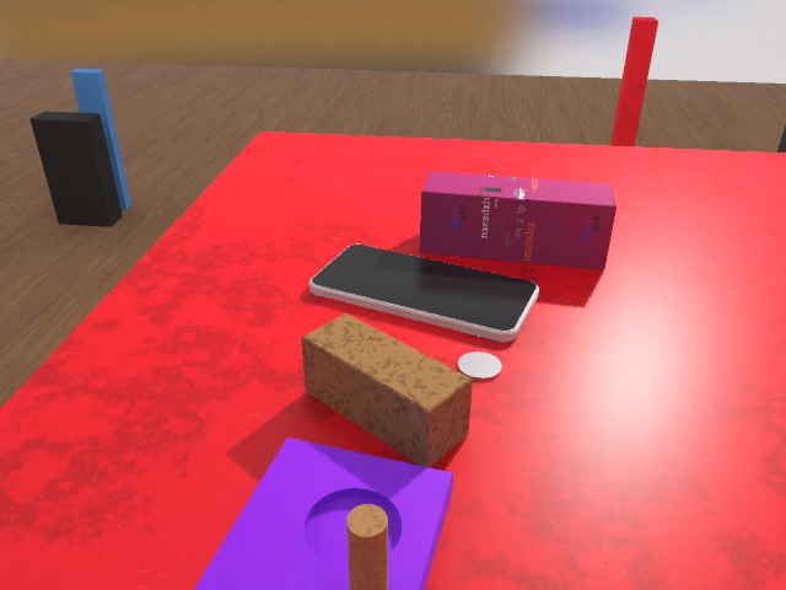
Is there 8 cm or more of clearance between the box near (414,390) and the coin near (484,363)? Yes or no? no
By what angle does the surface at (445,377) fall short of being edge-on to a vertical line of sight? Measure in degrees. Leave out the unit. 90
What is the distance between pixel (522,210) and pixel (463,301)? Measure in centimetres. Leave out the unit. 9
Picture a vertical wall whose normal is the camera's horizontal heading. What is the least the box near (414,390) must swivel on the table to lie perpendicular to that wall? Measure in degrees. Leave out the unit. 48
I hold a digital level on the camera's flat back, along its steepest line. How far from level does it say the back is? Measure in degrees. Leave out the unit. 59
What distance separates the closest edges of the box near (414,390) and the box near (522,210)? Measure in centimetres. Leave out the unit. 15
